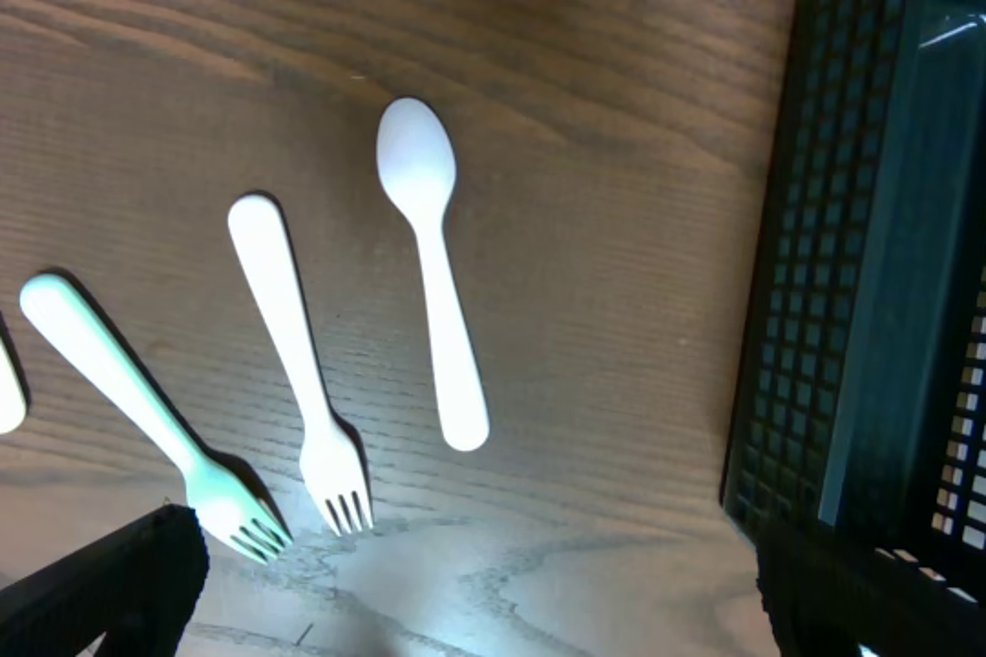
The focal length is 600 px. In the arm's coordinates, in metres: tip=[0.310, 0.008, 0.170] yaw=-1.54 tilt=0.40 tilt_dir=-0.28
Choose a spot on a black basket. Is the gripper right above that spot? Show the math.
Black basket: pixel (891, 418)
Going straight down, the gripper lands at: (419, 371)
Offset right in the image ≈ 0.240 m
Offset up in the image ≈ -0.024 m
Image right, in the arm's axes = (cos(yaw), sin(yaw)) = (cos(-1.54), sin(-1.54)) = (0.031, -1.000)
Image up, in the arm's axes = (-sin(yaw), cos(yaw)) = (1.000, 0.031)
Move = offset right × image right + offset up × image up = 0.240 × (0.031, -1.000) + (-0.024) × (1.000, 0.031) = (-0.017, -0.241) m
Target = tip + move = (0.310, 0.008) + (-0.017, -0.241) = (0.293, -0.233) m
Distance to move = √((-0.017)² + (-0.241)²) = 0.242 m
Lined up (within 0.02 m)? 0.242 ≥ 0.02, so no
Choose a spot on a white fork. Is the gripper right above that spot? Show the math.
White fork: pixel (331, 464)
Going straight down, the gripper lands at: (419, 371)
Offset right in the image ≈ -0.039 m
Offset up in the image ≈ -0.042 m
Image right, in the arm's axes = (cos(yaw), sin(yaw)) = (cos(-1.54), sin(-1.54)) = (0.031, -1.000)
Image up, in the arm's axes = (-sin(yaw), cos(yaw)) = (1.000, 0.031)
Move = offset right × image right + offset up × image up = -0.039 × (0.031, -1.000) + (-0.042) × (1.000, 0.031) = (-0.043, 0.038) m
Target = tip + move = (0.310, 0.008) + (-0.043, 0.038) = (0.267, 0.046) m
Distance to move = √((-0.043)² + 0.038²) = 0.057 m
Lined up (within 0.02 m)? 0.057 ≥ 0.02, so no
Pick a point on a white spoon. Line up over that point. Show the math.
White spoon: pixel (417, 157)
Going straight down, the gripper lands at: (419, 371)
Offset right in the image ≈ -0.002 m
Offset up in the image ≈ 0.096 m
Image right, in the arm's axes = (cos(yaw), sin(yaw)) = (cos(-1.54), sin(-1.54)) = (0.031, -1.000)
Image up, in the arm's axes = (-sin(yaw), cos(yaw)) = (1.000, 0.031)
Move = offset right × image right + offset up × image up = -0.002 × (0.031, -1.000) + 0.096 × (1.000, 0.031) = (0.096, 0.005) m
Target = tip + move = (0.310, 0.008) + (0.096, 0.005) = (0.406, 0.013) m
Distance to move = √(0.096² + 0.005²) = 0.096 m
Lined up before the move (within 0.02 m)? 0.096 ≥ 0.02, so no
